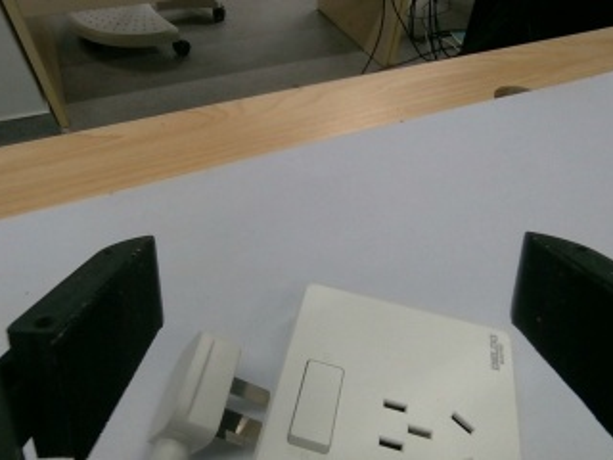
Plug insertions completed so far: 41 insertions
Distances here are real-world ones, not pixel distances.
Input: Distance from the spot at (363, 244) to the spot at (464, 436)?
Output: Approx. 10.6 centimeters.
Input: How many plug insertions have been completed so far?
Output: 41 insertions
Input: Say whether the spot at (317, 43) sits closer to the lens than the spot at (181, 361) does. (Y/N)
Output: N.
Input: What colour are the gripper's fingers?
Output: The gripper's fingers are black.
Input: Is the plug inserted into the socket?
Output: No, the plug is not inserted and lies beside the socket.
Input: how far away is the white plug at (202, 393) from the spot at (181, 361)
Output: Approx. 2.5 centimeters.
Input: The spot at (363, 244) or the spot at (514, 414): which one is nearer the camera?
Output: The spot at (514, 414).
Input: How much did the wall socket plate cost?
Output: I can't tell its price from the photo.
